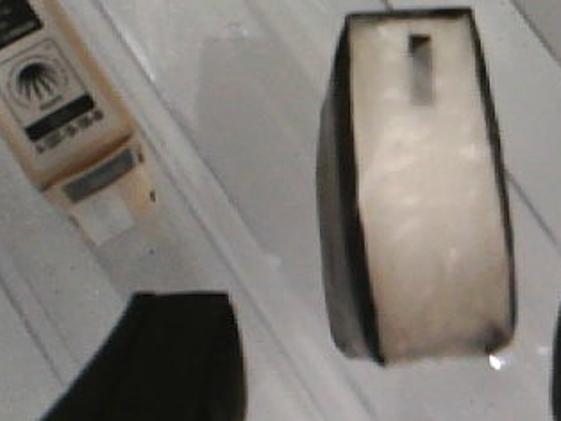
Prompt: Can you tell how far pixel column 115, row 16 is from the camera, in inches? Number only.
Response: 11.6

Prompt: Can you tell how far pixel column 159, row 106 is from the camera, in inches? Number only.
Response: 11.5

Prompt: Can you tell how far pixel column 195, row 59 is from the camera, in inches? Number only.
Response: 11.6

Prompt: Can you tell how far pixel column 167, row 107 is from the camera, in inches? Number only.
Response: 11.5

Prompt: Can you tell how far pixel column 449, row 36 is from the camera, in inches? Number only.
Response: 5.6

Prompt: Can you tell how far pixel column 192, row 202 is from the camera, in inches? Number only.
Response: 11.3

